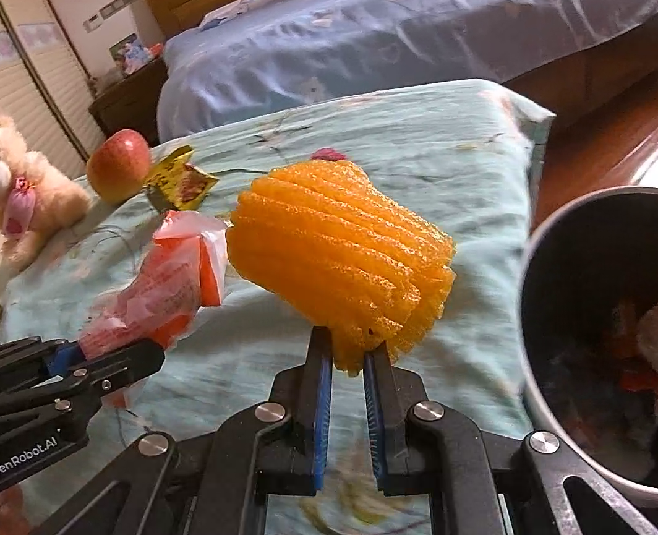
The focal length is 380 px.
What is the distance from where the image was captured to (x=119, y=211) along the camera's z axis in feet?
1.358

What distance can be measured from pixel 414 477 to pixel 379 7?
68.3cm

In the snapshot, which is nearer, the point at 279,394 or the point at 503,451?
the point at 503,451

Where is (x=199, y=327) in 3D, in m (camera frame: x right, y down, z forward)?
(-0.081, 0.038, 0.229)

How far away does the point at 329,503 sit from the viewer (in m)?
0.135

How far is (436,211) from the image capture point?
8.80 inches

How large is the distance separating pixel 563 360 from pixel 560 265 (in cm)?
7.5

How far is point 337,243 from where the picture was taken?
11.3 cm

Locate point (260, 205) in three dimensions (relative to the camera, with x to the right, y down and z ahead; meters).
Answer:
(-0.023, -0.021, 0.126)

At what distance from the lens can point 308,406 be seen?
8.3 cm

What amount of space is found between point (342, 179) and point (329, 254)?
3.1 cm

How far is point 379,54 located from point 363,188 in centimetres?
52.3

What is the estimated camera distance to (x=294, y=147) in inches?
13.60

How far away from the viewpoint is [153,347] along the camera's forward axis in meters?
0.171

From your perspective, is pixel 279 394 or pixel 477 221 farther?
pixel 477 221

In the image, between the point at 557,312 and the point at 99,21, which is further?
the point at 99,21

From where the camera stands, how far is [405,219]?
4.75 inches

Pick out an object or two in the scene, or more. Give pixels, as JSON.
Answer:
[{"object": "fluffy teddy bear", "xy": [13, 187]}, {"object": "round trash bin", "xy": [539, 372]}, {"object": "puffy orange foam net", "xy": [341, 273]}]
